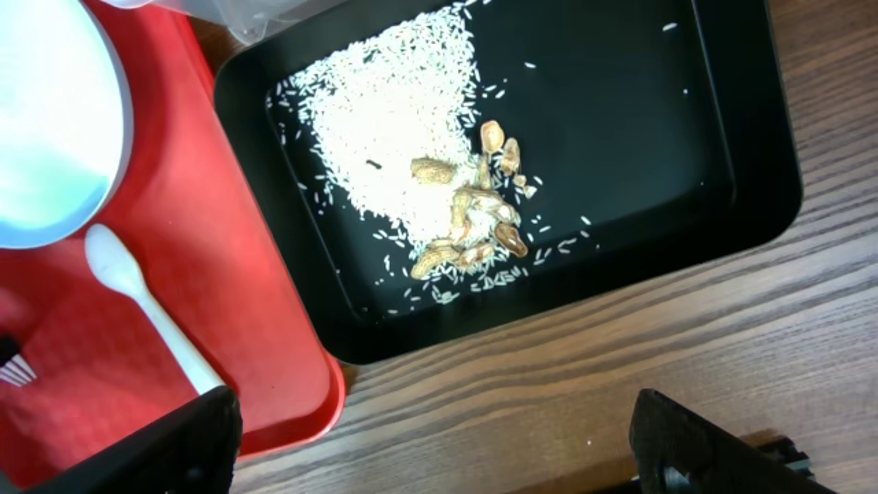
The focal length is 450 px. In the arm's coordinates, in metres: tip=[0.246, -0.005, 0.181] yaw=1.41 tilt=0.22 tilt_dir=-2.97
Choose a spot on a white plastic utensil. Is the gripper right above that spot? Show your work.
White plastic utensil: at (114, 266)
Where the gripper would land: (458, 236)
Error right in the picture ≈ -0.233 m
Error up in the picture ≈ -0.026 m
Picture right, in the arm's axes = (cos(yaw), sin(yaw)) = (cos(1.41), sin(1.41)) = (0.160, 0.987)
Picture up, in the arm's axes = (-sin(yaw), cos(yaw)) = (-0.987, 0.160)
Move = error right * picture right + error up * picture up = -0.233 * (0.160, 0.987) + (-0.026) * (-0.987, 0.160) = (-0.012, -0.234) m
Target = tip + move = (0.246, -0.005) + (-0.012, -0.234) = (0.234, -0.239) m
Length of the move = sqrt((-0.012)^2 + (-0.234)^2) = 0.234 m
Lined up (within 0.02 m)? 0.234 >= 0.02, so no
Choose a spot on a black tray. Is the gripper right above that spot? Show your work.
Black tray: at (663, 159)
Where the gripper would land: (458, 236)
Error right in the picture ≈ 0.117 m
Error up in the picture ≈ 0.047 m
Picture right, in the arm's axes = (cos(yaw), sin(yaw)) = (cos(1.41), sin(1.41)) = (0.160, 0.987)
Picture up, in the arm's axes = (-sin(yaw), cos(yaw)) = (-0.987, 0.160)
Move = error right * picture right + error up * picture up = 0.117 * (0.160, 0.987) + 0.047 * (-0.987, 0.160) = (-0.028, 0.123) m
Target = tip + move = (0.246, -0.005) + (-0.028, 0.123) = (0.218, 0.118) m
Length of the move = sqrt((-0.028)^2 + 0.123^2) = 0.126 m
Lined up (within 0.02 m)? 0.126 >= 0.02, so no
